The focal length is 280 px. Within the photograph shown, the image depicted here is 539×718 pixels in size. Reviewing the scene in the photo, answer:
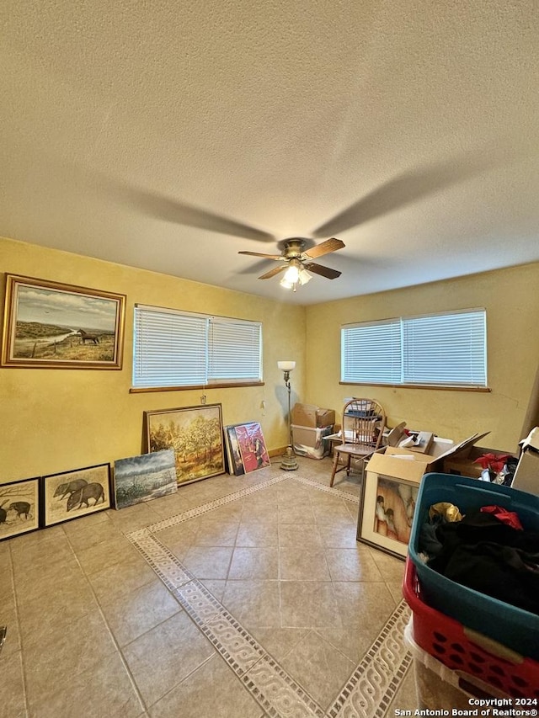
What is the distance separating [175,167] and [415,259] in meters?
2.27

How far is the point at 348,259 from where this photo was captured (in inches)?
108

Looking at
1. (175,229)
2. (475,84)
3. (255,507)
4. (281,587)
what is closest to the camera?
(475,84)

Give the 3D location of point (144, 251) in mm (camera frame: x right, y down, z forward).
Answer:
(-1146, -988, 2559)

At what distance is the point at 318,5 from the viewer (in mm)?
808

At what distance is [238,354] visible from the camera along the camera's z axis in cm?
397

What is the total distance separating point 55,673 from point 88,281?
108 inches

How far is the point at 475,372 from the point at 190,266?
3354mm

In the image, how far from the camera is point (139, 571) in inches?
73.7

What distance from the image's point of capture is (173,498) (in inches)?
115

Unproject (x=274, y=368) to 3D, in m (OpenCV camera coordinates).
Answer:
(0.09, 0.15, 4.39)

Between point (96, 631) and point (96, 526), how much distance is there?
3.79ft

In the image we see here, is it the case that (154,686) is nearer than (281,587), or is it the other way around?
(154,686)

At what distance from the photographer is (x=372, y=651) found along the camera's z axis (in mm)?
1352

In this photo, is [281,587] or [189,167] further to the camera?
[281,587]

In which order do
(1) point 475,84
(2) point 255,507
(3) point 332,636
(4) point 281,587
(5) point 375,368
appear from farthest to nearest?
1. (5) point 375,368
2. (2) point 255,507
3. (4) point 281,587
4. (3) point 332,636
5. (1) point 475,84

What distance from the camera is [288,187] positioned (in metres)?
1.62

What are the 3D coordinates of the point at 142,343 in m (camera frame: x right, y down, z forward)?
(-1.41, -0.18, 3.11)

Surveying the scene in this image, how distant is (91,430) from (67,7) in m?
2.83

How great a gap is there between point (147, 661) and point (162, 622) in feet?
0.65

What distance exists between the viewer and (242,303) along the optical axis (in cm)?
400

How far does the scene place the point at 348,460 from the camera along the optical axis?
3.55 meters

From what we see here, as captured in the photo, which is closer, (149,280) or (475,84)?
(475,84)
